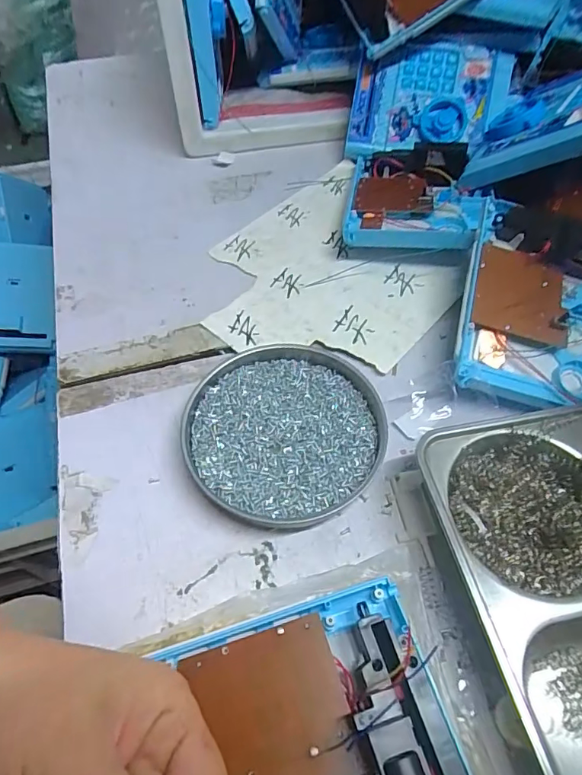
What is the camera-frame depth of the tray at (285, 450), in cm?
34.7
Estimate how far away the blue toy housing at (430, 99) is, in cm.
52.1
